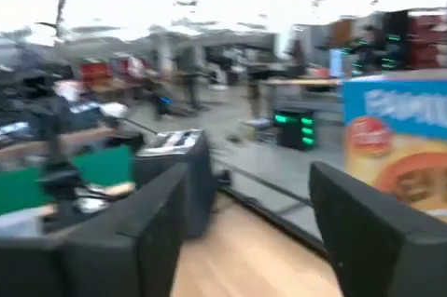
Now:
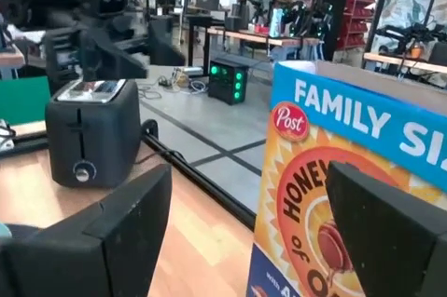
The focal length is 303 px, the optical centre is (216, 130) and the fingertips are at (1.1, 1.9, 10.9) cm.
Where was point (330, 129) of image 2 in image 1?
[419, 134]
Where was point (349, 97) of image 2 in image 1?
[437, 92]
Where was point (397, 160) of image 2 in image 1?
out of view
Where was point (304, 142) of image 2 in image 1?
[388, 155]
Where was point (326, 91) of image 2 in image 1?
[405, 94]
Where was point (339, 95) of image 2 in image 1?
[423, 93]
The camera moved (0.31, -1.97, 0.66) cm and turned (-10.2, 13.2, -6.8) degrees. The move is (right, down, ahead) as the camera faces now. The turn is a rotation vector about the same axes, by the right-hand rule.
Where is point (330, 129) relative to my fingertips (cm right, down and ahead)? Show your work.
Match in image 1: (419, 134)
Lens distortion: small
Corrected for the turn = (419, 134) rotated by (10.2, -13.2, 6.8) degrees = (332, 100)
Disparity in y = 100 − 129 = -29 px
Pixels from centre = 100 − 130 = -30 px
Depth = (focal length × move down − pixels from centre × move ahead) ÷ disparity = (303 × (-1.97) − (-30) × 0.66) ÷ (-29) = (-596.91 − (-19.8)) ÷ (-29) = -577.11 ÷ (-29) = 19.9 cm
Right of the camera = (x − centre x) × depth ÷ focal length = (330 − 216) × 19.9 ÷ 303 = 7.5 cm
Down from the camera = (y − centre y) × depth ÷ focal length = (129 − 130) × 19.9 ÷ 303 = -0.1 cm
Offset = (right, down, depth) − fingertips = (7.5, -0.1, 19.9) − (1.1, 1.9, 10.9) = (6.4, -2.0, 9.0) cm
Between the fingers? no
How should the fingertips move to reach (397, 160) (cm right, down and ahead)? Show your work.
Match in image 1: out of view, so can't triangulate
Depth ≈ 16.5 cm
Right of the camera = (x − centre x) × depth ÷ focal length = (397 − 216) × 16.5 ÷ 303 = 9.9 cm
Down from the camera = (y − centre y) × depth ÷ focal length = (160 − 130) × 16.5 ÷ 303 = 1.6 cm
Offset = (right, down, depth) − fingertips = (9.9, 1.6, 16.5) − (1.1, 1.9, 10.9) = (8.8, -0.3, 5.6) cm
Between the fingers? no
